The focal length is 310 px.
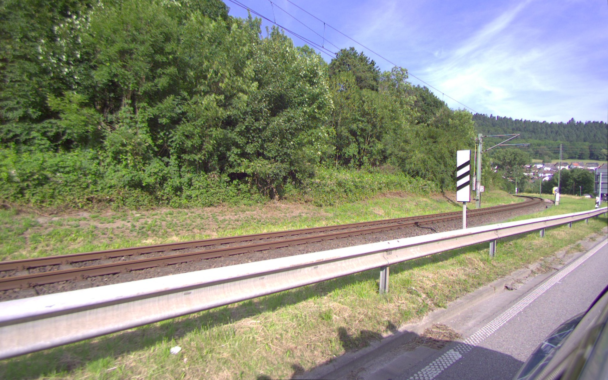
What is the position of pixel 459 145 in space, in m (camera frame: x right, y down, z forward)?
(22.93, -5.69, 45.33)

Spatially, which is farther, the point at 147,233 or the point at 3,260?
the point at 147,233

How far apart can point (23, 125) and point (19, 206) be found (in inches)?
270

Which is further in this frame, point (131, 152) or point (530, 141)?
point (530, 141)

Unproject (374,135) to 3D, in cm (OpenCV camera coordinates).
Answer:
(1071, -710, 4518)

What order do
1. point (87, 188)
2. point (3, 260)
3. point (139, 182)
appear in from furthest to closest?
point (139, 182), point (87, 188), point (3, 260)

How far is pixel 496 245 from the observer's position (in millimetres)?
7470

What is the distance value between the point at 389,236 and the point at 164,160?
1257 centimetres

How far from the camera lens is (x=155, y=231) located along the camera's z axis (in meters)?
11.8

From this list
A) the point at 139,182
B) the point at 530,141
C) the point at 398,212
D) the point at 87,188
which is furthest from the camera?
the point at 530,141

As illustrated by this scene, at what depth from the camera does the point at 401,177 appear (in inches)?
1457

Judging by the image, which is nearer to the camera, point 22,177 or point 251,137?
point 22,177

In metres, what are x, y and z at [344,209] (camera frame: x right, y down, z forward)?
(3.14, 1.57, 22.32)

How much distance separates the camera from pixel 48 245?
9427 mm

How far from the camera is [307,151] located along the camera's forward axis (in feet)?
64.6

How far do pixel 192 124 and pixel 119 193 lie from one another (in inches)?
183

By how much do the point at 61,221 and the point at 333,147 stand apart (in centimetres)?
3615

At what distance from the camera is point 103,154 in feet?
48.8

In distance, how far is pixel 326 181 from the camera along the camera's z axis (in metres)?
24.7

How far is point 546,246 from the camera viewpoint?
7.75 metres

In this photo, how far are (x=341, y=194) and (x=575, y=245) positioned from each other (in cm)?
1667

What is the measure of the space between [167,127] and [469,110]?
49.4 metres

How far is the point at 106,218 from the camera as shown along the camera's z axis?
12111 mm
